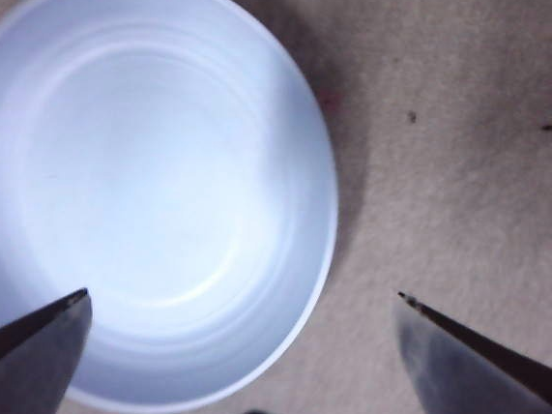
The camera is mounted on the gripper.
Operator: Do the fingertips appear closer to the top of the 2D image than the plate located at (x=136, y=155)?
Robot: No
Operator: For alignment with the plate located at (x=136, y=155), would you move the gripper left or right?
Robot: Left
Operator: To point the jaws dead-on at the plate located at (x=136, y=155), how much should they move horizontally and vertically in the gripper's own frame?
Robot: Left 5.9 centimeters, up 2.1 centimeters
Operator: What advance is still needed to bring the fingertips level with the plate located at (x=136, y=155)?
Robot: 11.5 centimeters
